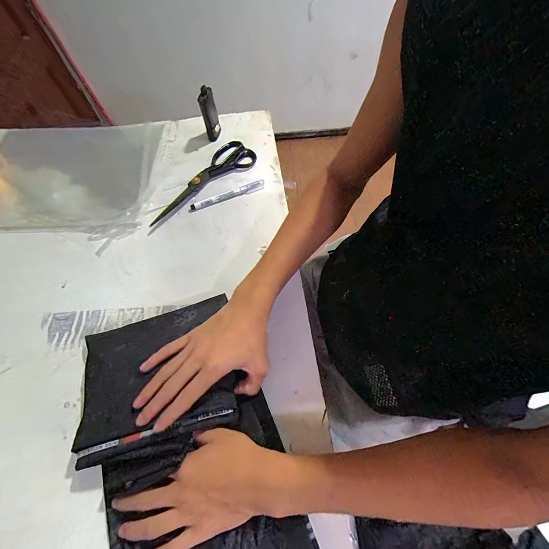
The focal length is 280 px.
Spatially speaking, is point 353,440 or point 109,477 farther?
point 353,440

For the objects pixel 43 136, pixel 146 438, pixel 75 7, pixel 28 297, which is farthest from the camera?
pixel 43 136

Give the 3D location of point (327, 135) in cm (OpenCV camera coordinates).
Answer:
(34.8, -91.6, 186.3)

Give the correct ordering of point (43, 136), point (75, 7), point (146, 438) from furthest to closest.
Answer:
point (43, 136), point (75, 7), point (146, 438)

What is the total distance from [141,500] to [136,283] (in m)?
0.280

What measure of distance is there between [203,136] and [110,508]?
610 mm

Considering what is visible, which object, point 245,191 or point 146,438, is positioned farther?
point 245,191

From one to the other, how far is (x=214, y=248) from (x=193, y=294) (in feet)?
0.278

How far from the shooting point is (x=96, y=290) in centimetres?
44.0

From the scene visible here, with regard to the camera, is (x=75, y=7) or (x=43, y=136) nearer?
(x=75, y=7)

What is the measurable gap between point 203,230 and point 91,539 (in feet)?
1.346

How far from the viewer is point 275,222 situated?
48.7 centimetres

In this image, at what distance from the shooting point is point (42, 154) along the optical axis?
60.0 cm

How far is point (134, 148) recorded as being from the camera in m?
0.591

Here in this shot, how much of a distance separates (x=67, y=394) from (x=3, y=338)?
0.462ft

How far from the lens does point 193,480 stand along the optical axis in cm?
28.1

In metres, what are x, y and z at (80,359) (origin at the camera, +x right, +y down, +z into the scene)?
(-0.269, 0.117, 0.391)

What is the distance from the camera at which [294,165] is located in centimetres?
186.7

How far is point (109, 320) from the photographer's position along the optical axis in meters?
0.416

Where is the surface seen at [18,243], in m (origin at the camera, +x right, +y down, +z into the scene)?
(-0.432, -0.052, 0.477)

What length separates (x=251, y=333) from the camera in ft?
1.084

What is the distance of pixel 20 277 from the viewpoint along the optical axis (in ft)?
1.465

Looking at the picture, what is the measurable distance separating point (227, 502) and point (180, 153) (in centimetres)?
56.4
